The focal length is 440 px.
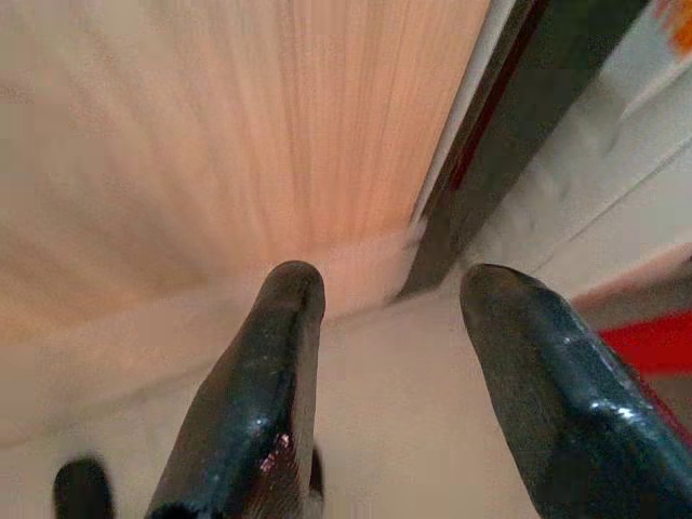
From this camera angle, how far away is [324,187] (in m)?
0.346

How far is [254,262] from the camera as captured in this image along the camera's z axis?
42.0 centimetres

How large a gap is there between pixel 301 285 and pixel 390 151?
10.43 inches

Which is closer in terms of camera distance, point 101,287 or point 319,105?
point 319,105

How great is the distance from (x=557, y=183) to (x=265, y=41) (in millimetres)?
343

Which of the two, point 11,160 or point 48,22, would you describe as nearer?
point 48,22

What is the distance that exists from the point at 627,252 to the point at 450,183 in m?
0.174

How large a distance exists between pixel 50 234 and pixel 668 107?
0.440m

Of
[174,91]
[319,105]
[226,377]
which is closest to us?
[226,377]

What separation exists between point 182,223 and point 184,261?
0.200 feet

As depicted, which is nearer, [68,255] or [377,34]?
[377,34]

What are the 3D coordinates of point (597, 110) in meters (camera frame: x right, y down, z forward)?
(0.195, -0.111, 0.332)

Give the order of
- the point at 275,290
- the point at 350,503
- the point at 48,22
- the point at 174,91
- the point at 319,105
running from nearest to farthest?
1. the point at 275,290
2. the point at 48,22
3. the point at 174,91
4. the point at 319,105
5. the point at 350,503

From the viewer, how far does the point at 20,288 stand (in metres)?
0.324

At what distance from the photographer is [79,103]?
20.3 centimetres

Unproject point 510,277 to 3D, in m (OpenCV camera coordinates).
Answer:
(0.033, 0.005, 0.087)

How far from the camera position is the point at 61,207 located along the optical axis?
0.852ft

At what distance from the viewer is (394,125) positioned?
11.94 inches

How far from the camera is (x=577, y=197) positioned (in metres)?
0.419

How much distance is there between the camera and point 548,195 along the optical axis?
0.455m

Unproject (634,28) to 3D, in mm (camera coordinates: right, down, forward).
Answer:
(183, -143, 272)

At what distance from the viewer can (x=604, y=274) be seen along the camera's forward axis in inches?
16.90

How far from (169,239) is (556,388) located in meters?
0.321
